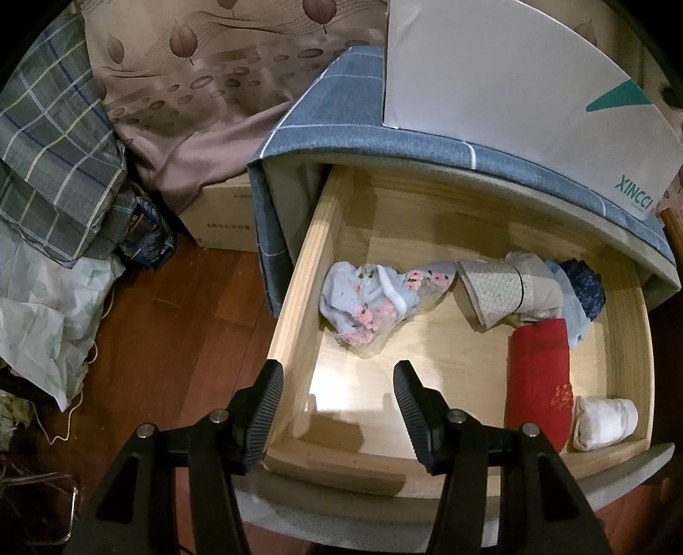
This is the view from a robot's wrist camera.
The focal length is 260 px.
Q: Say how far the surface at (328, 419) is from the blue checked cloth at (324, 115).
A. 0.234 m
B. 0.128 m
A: A
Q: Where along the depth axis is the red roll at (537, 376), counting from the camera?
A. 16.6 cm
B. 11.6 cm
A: A
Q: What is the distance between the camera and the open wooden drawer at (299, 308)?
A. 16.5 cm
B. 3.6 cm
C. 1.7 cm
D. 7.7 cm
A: A
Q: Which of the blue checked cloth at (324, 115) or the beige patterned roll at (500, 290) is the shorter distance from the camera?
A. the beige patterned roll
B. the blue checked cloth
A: B
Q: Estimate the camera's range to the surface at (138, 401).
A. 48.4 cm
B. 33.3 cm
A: A
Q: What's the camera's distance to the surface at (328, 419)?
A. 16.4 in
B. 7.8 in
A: B
